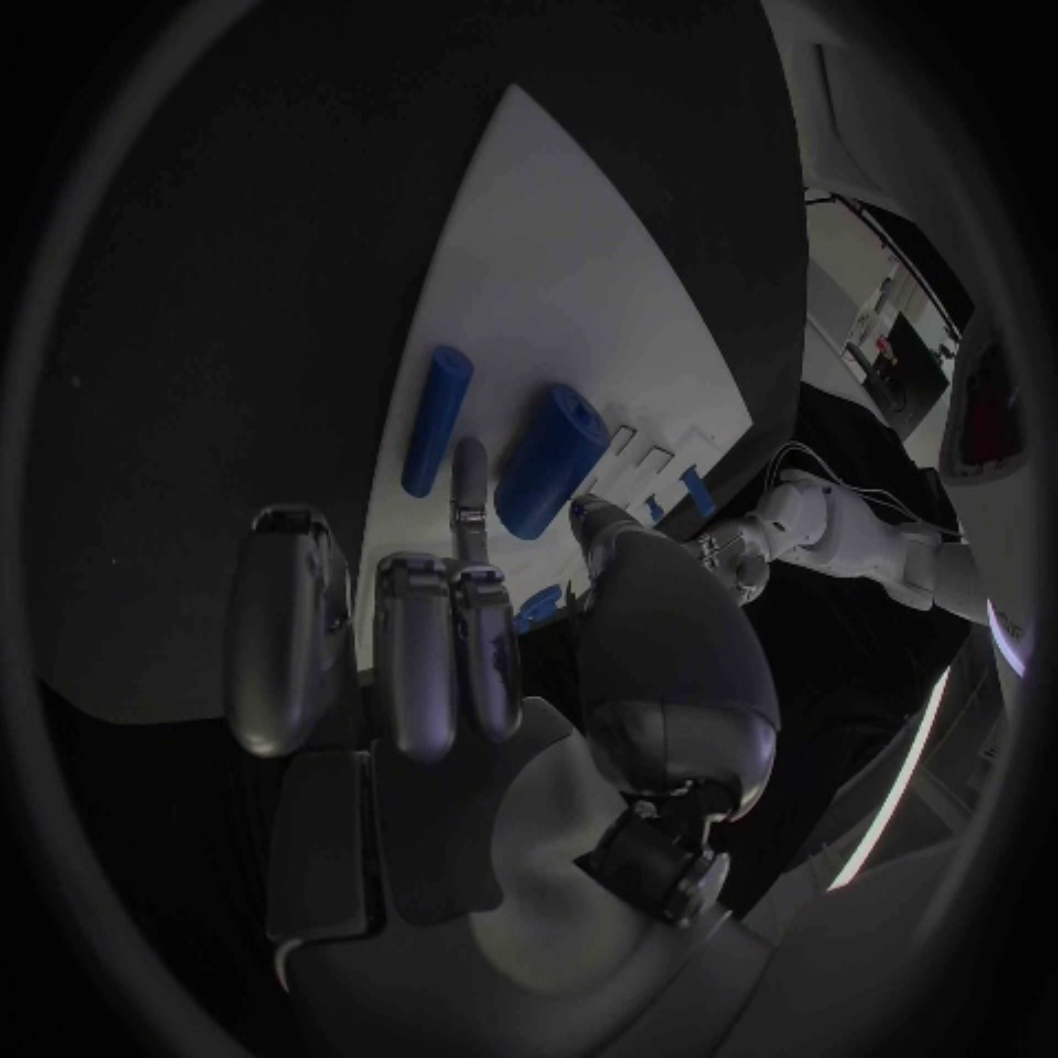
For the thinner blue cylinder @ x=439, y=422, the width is 1.3 cm.
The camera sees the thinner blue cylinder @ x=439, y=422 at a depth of 8.9 cm.
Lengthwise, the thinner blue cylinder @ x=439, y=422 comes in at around 4.7 cm.
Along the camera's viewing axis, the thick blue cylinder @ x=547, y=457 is 10.7 cm out.
